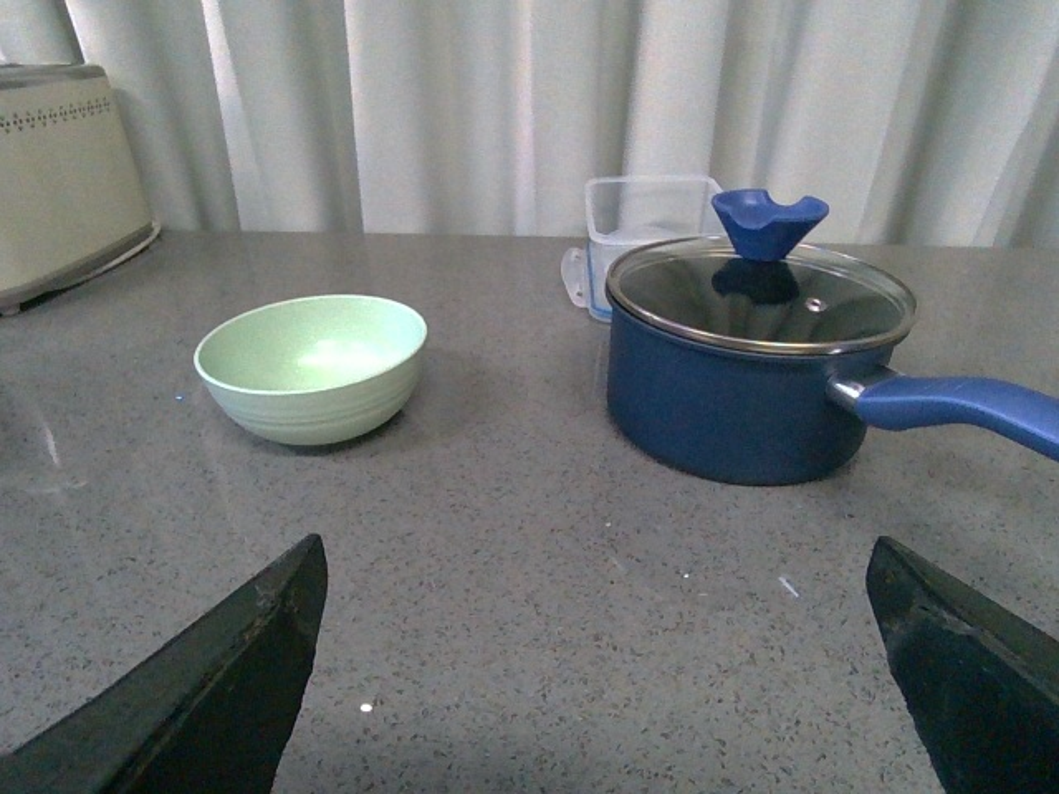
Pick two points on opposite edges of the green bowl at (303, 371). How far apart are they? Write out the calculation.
Real span ≈ 12.4 cm
Edges: (197, 369), (421, 369)
Apparent span = 421 - 197 = 224 px
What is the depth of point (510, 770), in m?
0.229
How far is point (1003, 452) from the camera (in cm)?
39.0
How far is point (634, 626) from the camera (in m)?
0.281
